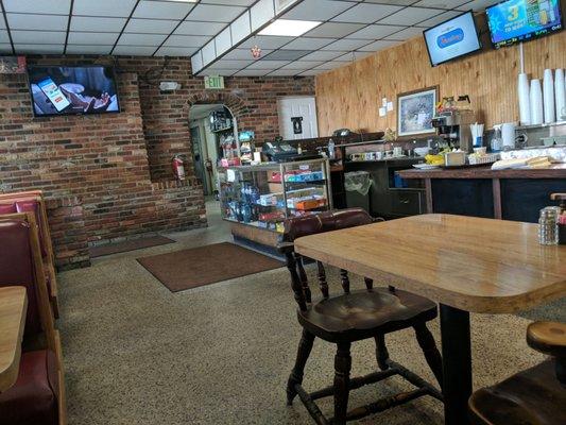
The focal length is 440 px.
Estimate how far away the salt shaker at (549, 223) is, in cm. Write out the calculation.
Opposite edges: (549, 206), (548, 245)
Actual size ≈ 11.7 cm
Size in the image = √((549 − 548)² + (245 − 206)²) = 39 px
Distance from the camera = focal length × actual size / size in the image = 440 × 11.7 / 39 = 132.0 cm
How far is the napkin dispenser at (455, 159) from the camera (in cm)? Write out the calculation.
Opposite edges: (444, 158), (466, 158)
Actual size ≈ 17.4 cm
Size in the image = 466 − 444 = 22 px
Distance from the camera = focal length × actual size / size in the image = 440 × 17.4 / 22 = 348.0 cm
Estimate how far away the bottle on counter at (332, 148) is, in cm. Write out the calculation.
Opposite edges: (331, 138), (331, 158)
Actual size ≈ 28.8 cm
Size in the image = 158 − 138 = 20 px
Distance from the camera = focal length × actual size / size in the image = 440 × 28.8 / 20 = 633.6 cm
